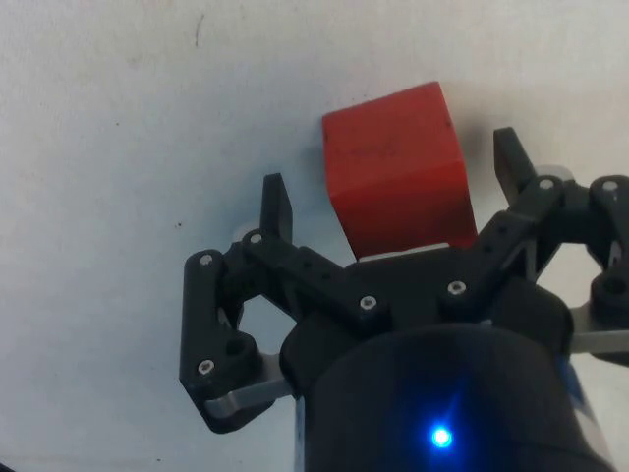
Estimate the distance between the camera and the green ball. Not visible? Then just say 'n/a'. n/a
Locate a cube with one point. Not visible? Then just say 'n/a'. (395, 168)
